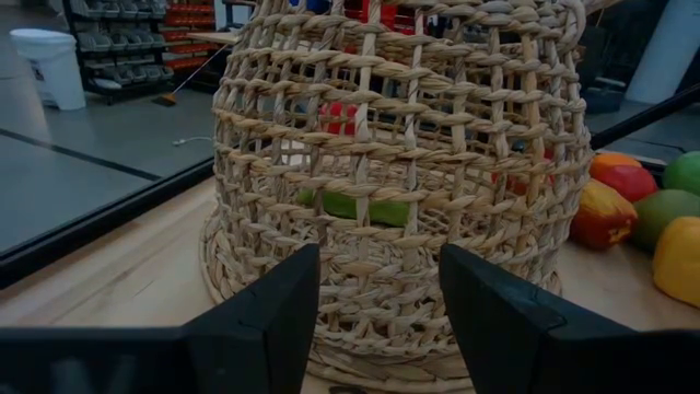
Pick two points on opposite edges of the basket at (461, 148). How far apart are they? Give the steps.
Real size: about 25.9 cm
Opposite edges: (217, 196), (579, 196)
Size in the image = 579 - 217 = 362 px
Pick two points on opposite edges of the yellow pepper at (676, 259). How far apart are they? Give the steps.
Real size: about 8.2 cm
Opposite edges: (676, 219), (676, 298)
Size in the image = 298 - 219 = 79 px
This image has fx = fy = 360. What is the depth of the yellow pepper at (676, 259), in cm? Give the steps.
Depth = focal length * real size / size in the image = 360 * 8.2 / 79 = 37.4 cm
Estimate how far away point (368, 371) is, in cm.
24.2
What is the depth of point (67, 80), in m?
3.200
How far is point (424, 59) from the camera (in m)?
0.201
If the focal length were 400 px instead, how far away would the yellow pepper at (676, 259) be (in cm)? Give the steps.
Depth = focal length * real size / size in the image = 400 * 8.2 / 79 = 41.5 cm
